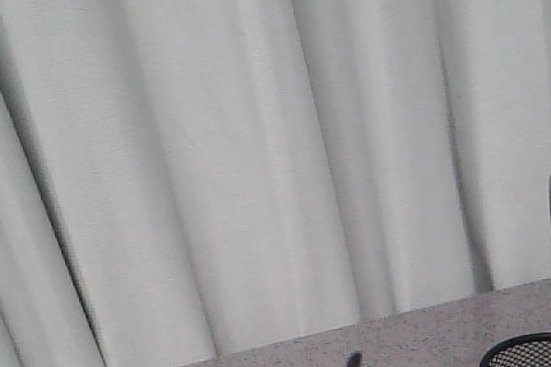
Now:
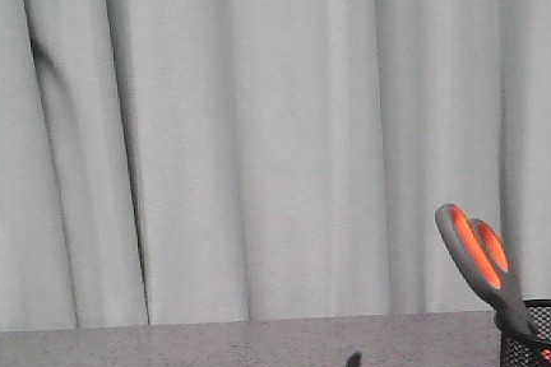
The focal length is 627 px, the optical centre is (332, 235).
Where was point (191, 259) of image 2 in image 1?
[143, 308]
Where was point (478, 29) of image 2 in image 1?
[411, 11]
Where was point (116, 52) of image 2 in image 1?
[10, 103]
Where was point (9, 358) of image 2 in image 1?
out of view
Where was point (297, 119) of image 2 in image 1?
[230, 137]
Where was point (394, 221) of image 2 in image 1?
[351, 225]
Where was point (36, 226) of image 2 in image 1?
out of view
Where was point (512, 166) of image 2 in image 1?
[465, 147]
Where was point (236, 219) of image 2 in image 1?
[183, 256]
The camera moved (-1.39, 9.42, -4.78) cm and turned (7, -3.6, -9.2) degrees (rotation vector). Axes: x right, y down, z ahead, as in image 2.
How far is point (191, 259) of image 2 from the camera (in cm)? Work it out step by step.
Same point in image 1: (143, 308)
Lens distortion: small
Corrected for the turn = (143, 308) rotated by (-7, 3.6, 9.2) degrees = (167, 356)
Parallax in y = 356 − 259 = 97 px
Pixels from centre = 356 − 235 = 121 px
Depth = (focal length × move down − pixels from centre × move ahead) / parallax = (627 × 9.42 − 121 × (-4.78)) / 97 = (5906.34 − (-578.38)) / 97 = 6484.72 / 97 = 66.9 cm
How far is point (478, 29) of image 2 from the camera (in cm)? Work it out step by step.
Same point in image 1: (411, 11)
Lens distortion: small
Corrected for the turn = (411, 11) rotated by (-7, 3.6, 9.2) degrees = (476, 110)
Parallax in y = 110 − 29 = 81 px
Pixels from centre = 110 − 235 = -125 px
Depth = (focal length × move down − pixels from centre × move ahead) / parallax = (627 × 9.42 − (-125) × (-4.78)) / 81 = (5906.34 − 597.5) / 81 = 5308.84 / 81 = 65.5 cm
